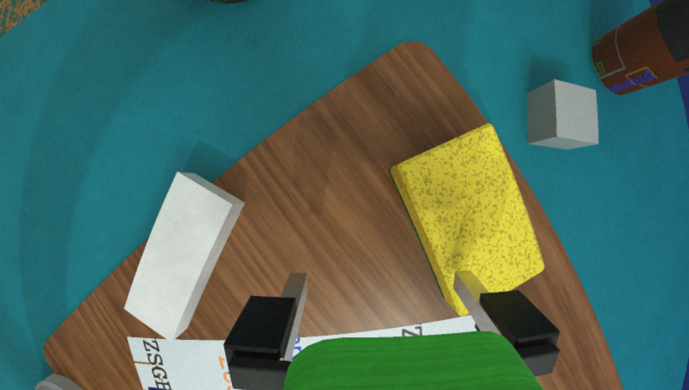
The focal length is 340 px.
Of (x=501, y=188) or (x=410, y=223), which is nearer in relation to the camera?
(x=501, y=188)

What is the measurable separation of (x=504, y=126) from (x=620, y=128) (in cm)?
12.0

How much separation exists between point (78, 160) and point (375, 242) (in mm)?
239

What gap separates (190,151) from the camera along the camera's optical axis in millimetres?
212

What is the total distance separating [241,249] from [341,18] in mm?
169

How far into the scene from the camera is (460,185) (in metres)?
0.174

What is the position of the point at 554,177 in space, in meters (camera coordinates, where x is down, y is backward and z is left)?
(-0.013, -0.214, -0.152)

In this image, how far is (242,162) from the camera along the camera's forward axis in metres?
0.210

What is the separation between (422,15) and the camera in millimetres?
212

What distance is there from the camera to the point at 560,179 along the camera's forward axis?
0.702 feet

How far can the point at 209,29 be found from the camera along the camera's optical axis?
21.1 centimetres

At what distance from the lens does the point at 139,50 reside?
0.690 feet

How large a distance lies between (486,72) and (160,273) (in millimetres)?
252

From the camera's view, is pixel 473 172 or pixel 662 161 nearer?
pixel 473 172

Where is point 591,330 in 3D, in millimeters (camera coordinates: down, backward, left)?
(112, -213, -204)

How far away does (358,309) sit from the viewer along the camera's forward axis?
21.1cm

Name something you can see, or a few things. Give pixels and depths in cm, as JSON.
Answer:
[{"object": "can", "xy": [654, 44], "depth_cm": 13.9}, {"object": "block", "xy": [181, 254], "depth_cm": 18.4}, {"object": "sponge", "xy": [469, 214], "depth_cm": 17.5}, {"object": "cube", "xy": [562, 116], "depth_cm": 17.6}]
